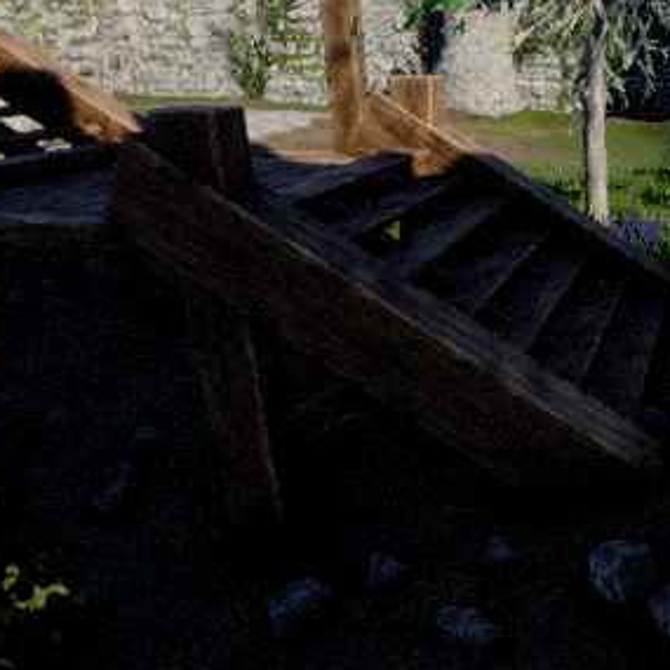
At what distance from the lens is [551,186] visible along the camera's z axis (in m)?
13.3

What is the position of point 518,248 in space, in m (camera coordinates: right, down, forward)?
(1.43, -0.66, 5.72)

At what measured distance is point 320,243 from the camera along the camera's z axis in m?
4.01

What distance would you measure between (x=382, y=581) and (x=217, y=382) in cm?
150

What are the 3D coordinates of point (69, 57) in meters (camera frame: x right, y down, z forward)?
(-9.51, -10.22, 32.44)

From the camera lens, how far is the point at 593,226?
6.21 meters

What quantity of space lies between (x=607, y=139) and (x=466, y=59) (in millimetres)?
6599

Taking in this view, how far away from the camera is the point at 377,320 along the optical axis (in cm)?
383

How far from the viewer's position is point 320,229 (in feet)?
13.6

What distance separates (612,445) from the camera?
349cm

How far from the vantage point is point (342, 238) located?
4.15m

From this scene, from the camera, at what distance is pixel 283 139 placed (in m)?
23.9

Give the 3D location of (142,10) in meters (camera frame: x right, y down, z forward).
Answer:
(-7.46, -13.20, 35.17)

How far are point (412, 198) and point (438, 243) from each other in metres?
0.65

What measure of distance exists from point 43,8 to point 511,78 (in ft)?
57.1

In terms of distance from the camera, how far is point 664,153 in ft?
66.8
